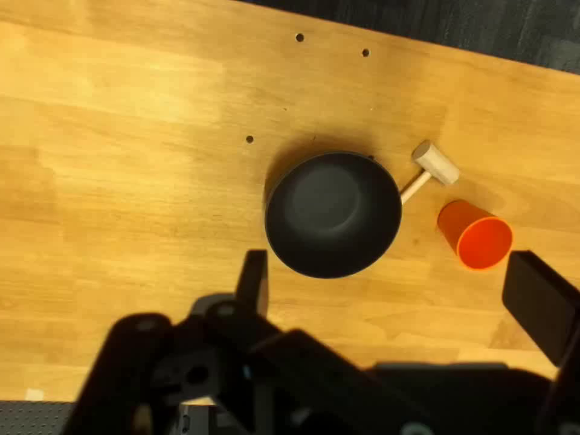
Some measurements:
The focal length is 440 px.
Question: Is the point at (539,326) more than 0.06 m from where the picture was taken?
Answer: yes

